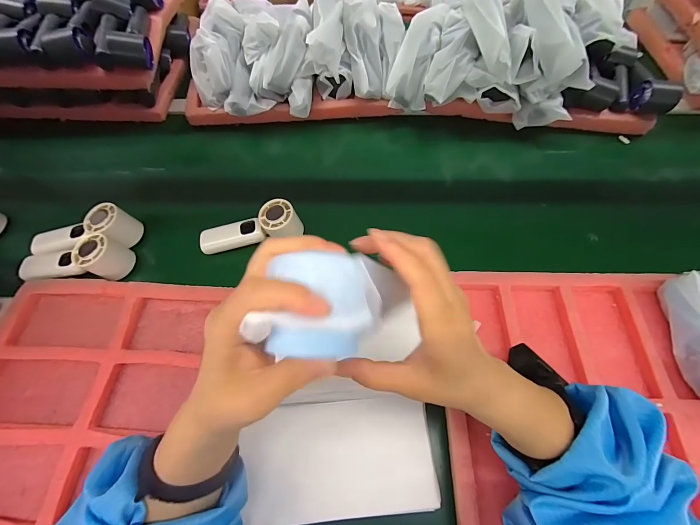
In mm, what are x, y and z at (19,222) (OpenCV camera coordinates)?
(-587, -72, 575)

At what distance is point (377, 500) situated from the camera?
0.389m

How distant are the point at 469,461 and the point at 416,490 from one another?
0.286 ft

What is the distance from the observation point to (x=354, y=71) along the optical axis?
609mm

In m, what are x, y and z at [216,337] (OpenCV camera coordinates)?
(-0.075, 0.042, 0.182)

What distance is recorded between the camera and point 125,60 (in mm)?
570

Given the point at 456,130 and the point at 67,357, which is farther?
the point at 456,130

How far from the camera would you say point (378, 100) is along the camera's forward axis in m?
0.627

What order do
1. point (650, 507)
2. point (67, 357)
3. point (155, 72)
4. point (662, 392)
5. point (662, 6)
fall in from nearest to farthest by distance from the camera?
1. point (650, 507)
2. point (662, 392)
3. point (67, 357)
4. point (155, 72)
5. point (662, 6)

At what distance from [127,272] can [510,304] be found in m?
0.561

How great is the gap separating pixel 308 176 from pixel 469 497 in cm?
73.5

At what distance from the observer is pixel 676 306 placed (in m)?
0.402

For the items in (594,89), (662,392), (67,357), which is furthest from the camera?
(594,89)

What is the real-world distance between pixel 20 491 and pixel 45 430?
5.9cm

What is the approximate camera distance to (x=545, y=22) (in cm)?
52.7

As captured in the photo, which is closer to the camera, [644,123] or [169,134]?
[644,123]

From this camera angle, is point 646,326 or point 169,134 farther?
point 169,134

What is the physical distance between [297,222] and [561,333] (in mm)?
404

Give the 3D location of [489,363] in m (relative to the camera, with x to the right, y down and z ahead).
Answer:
(0.106, 0.076, 0.243)

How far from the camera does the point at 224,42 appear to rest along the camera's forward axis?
0.603 m

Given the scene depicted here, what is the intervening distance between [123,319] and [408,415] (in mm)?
406

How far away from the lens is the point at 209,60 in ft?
1.818

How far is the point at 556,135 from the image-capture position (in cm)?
63.4
